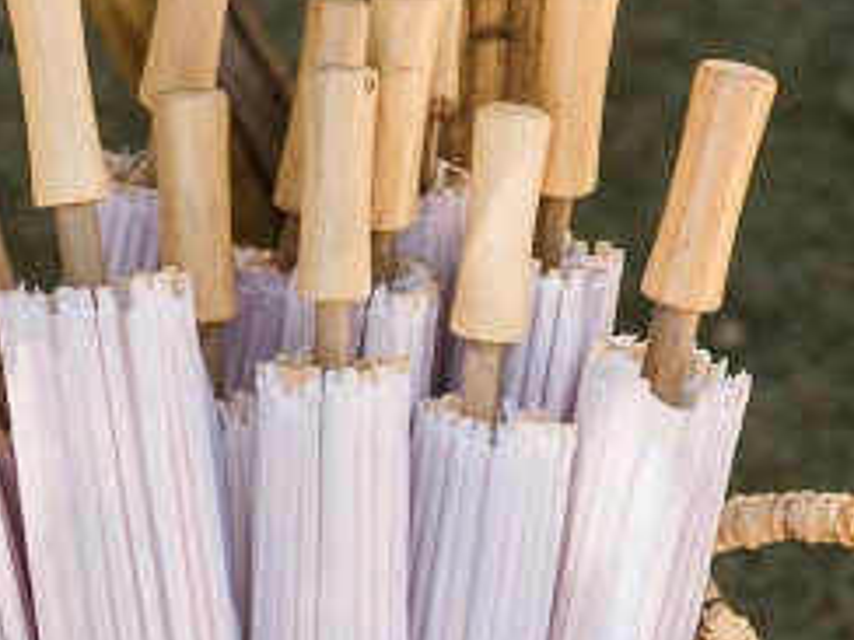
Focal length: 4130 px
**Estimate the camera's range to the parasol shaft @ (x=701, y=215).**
Roughly 148.3 centimetres from the viewpoint.

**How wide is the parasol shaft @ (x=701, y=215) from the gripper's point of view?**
Somewhere near 2.7 centimetres.

